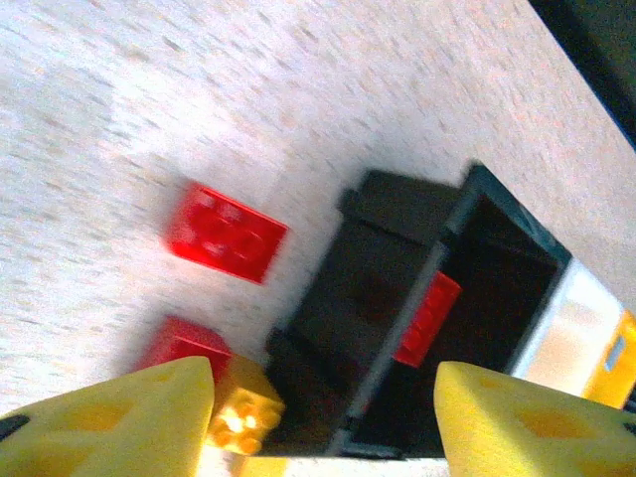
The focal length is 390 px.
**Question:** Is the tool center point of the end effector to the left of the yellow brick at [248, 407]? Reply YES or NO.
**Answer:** NO

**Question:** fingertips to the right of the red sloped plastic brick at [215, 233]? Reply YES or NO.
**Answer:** YES

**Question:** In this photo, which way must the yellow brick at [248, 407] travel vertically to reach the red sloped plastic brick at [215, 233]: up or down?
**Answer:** up

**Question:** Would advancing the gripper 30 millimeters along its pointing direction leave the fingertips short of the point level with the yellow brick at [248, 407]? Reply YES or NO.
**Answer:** YES

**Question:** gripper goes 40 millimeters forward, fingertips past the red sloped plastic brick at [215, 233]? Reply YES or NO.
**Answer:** NO

